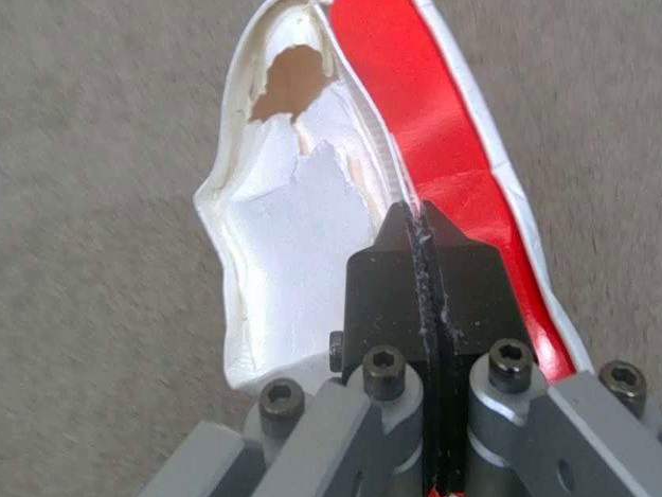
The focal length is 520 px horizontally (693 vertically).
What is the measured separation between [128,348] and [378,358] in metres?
0.143

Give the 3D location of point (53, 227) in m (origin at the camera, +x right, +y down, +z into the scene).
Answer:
(-0.121, -0.007, 0.236)

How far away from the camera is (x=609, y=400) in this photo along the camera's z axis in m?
0.077

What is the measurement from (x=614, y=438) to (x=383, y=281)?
0.054 m

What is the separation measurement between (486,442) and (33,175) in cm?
23.6

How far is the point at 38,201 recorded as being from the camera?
0.800 feet

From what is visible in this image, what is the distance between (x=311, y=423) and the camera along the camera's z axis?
8.0 centimetres

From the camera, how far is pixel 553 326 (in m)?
0.135

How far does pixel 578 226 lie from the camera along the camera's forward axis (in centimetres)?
20.9

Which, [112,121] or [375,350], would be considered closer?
[375,350]

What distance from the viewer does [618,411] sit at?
7.5 cm

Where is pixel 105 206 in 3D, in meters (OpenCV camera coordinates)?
(-0.100, -0.014, 0.239)

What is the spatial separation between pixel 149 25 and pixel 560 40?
0.738 ft

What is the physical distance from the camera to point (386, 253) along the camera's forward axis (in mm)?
122

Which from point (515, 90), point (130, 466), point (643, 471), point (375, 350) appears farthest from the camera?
point (515, 90)

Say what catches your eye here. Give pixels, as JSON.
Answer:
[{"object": "torn red-and-white paper wrapper", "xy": [358, 165]}]

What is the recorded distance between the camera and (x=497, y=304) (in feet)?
0.346

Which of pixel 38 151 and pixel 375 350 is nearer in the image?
pixel 375 350
